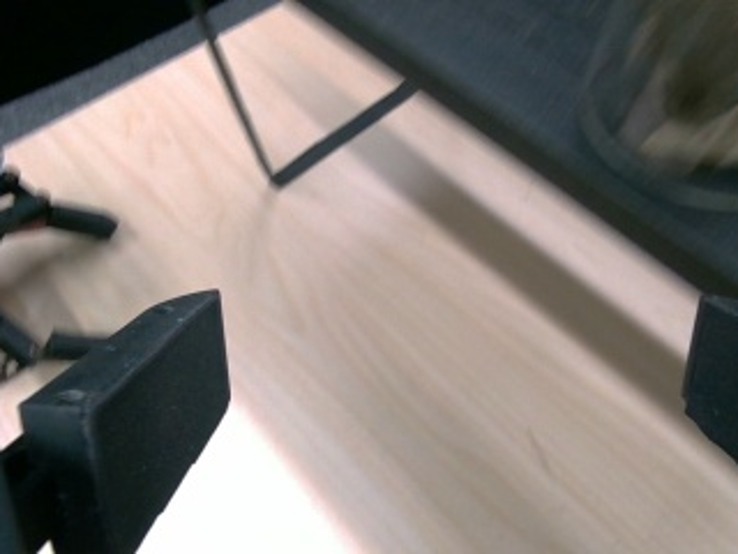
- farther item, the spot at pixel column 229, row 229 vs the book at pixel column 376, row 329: book not visible
